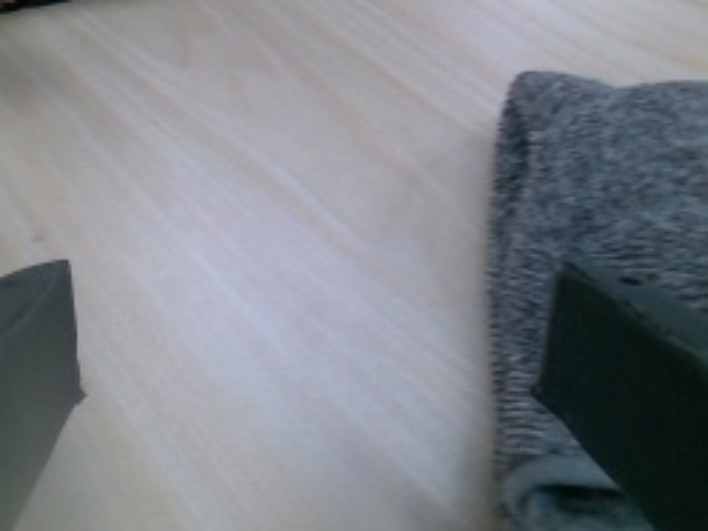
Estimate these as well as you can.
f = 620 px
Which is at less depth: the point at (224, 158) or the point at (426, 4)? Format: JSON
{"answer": "point at (224, 158)"}
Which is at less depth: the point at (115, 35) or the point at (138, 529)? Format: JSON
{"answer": "point at (138, 529)"}
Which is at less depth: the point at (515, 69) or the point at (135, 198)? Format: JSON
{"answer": "point at (135, 198)"}
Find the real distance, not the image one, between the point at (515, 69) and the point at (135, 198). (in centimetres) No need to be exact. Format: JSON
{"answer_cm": 15}
